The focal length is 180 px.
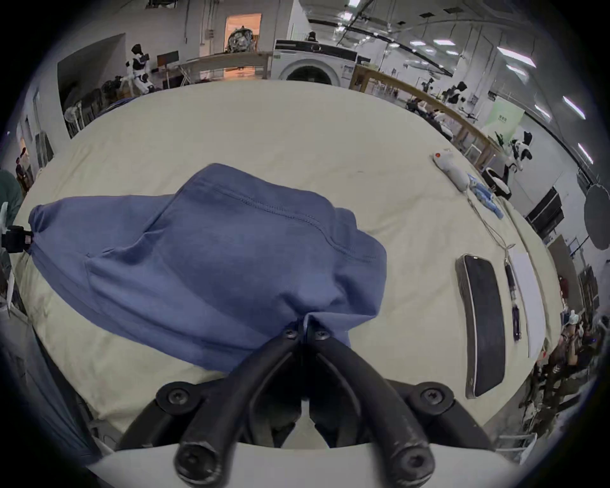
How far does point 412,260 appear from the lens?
0.151m

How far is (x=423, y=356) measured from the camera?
10.3cm

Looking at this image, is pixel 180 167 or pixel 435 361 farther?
pixel 180 167

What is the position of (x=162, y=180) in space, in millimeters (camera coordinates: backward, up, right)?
(-167, 77, -173)

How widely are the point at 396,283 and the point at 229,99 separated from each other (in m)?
0.547

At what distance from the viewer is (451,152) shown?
11.00 inches

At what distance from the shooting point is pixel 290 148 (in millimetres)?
224

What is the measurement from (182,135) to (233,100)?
0.227m

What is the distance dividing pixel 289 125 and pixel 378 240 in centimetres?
25.1

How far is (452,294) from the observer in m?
0.136

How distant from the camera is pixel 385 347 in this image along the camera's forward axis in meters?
0.108

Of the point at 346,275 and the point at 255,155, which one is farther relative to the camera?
the point at 255,155

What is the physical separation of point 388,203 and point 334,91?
0.708 meters

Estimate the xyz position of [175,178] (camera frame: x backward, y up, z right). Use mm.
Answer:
(-170, 77, -153)

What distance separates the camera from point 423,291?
135 mm

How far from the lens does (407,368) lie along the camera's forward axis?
3.89 inches

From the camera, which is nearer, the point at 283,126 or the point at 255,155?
the point at 255,155
